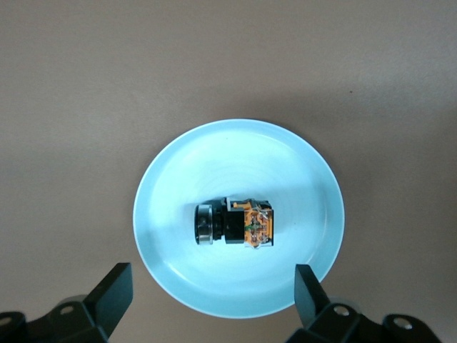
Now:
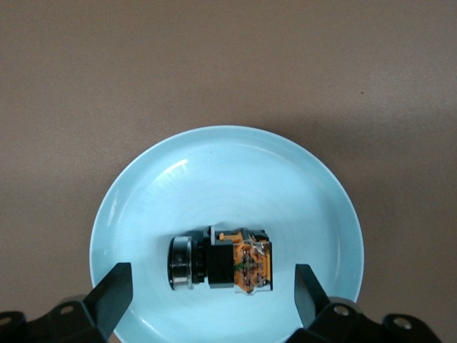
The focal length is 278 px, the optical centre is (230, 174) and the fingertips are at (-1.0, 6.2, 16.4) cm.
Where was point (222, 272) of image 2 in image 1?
[235, 231]
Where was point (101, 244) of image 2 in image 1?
[141, 210]
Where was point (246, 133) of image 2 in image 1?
[253, 124]
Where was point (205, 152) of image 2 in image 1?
[221, 139]
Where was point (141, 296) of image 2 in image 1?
[171, 250]
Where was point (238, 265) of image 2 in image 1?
[247, 226]
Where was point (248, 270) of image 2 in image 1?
[255, 230]
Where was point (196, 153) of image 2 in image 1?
[213, 140]
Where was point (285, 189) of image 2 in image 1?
[285, 168]
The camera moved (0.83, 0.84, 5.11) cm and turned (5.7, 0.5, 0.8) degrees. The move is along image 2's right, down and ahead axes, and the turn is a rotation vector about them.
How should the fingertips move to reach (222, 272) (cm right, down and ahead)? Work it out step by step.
In image 1: (235, 231)
Lens distortion: small
Without the rotation = (235, 231) rotated by (-5.7, -0.5, -0.8) degrees = (234, 260)
Parallax in x = 234 - 222 = 12 px
Pixels from centre = 234 - 230 = 4 px
Depth = (focal length * move right - pixels from centre * move ahead) / parallax = (278 * 0.83 - 4 * 5.11) / 12 = (230.74 - 20.44) / 12 = 210.3 / 12 = 17.5 cm
Right of the camera = (x - centre x) * depth / focal length = (222 - 230) * 17.5 / 278 = -0.5 cm
Down from the camera = (y - centre y) * depth / focal length = (272 - 174) * 17.5 / 278 = 6.2 cm
Offset = (right, down, depth) - fingertips = (-0.5, 6.2, 17.5) - (-1.0, 6.2, 16.4) = (0.5, 0.0, 1.1) cm
Between the fingers? maybe
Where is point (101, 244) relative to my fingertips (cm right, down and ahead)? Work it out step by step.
In image 1: (141, 210)
Lens distortion: small
Without the rotation = (141, 210) rotated by (-5.7, -0.5, -0.8) degrees = (137, 240)
Parallax in x = 137 - 101 = 36 px
Pixels from centre = 137 - 230 = -93 px
Depth = (focal length * move right - pixels from centre * move ahead) / parallax = (278 * 0.83 - (-93) * 5.11) / 36 = (230.74 - (-475.23)) / 36 = 705.97 / 36 = 19.6 cm
Right of the camera = (x - centre x) * depth / focal length = (101 - 230) * 19.6 / 278 = -9.1 cm
Down from the camera = (y - centre y) * depth / focal length = (244 - 174) * 19.6 / 278 = 4.9 cm
Offset = (right, down, depth) - fingertips = (-9.1, 4.9, 19.6) - (-1.0, 6.2, 16.4) = (-8.1, -1.3, 3.2) cm
Between the fingers? no
